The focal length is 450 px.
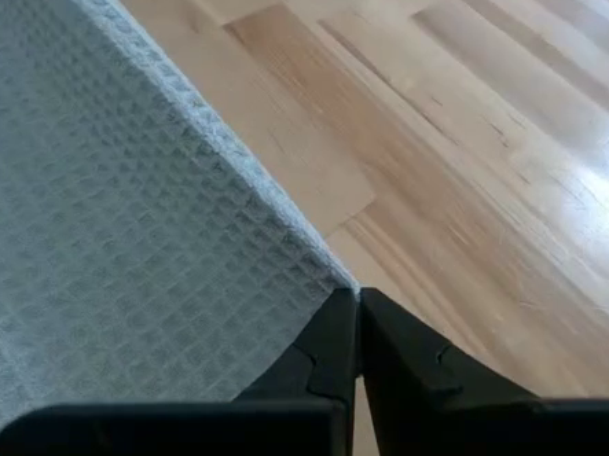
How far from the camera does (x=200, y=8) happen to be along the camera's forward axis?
220mm

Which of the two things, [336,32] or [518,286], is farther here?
[336,32]

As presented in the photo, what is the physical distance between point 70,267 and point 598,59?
283 mm

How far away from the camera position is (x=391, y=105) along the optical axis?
20.6 cm

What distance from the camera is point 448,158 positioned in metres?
0.195

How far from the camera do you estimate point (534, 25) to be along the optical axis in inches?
10.03

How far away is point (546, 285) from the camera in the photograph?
17.0 centimetres

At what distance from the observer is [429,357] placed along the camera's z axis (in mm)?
69

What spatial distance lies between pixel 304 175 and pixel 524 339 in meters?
0.103

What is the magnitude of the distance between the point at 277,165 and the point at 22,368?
0.355ft

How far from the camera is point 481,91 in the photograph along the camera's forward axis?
22.0 centimetres

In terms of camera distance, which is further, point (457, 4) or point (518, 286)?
point (457, 4)

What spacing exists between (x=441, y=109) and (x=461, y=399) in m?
0.178

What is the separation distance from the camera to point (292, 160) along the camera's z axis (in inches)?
7.23

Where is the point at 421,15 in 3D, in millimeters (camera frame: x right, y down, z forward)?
(64, -117, 245)

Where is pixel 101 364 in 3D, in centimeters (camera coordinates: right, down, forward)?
(-5.8, 3.9, 12.8)

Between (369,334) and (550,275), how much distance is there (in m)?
0.121

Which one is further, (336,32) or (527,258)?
(336,32)

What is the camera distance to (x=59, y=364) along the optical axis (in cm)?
12.8

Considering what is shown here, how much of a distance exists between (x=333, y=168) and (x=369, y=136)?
2.5 cm

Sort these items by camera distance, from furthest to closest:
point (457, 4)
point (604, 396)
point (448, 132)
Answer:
point (457, 4), point (448, 132), point (604, 396)

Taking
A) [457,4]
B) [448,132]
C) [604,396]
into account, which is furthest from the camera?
[457,4]

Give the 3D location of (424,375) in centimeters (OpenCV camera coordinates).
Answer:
(1.7, 2.1, 6.3)
